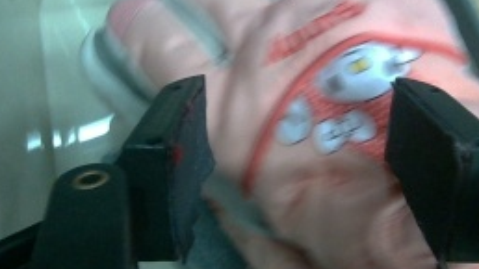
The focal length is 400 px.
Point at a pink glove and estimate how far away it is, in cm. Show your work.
Location: (292, 12)
Endpoints: (218, 211), (461, 45)
Size in pixels = √((461 - 218)² + (211 - 45)²) = 294 px
True size ≈ 8.7 cm
Depth = focal length · true size / size in pixels = 400 · 8.7 / 294 = 11.8 cm
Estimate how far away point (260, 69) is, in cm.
11.5
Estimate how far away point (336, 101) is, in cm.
10.6
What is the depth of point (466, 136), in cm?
7.1
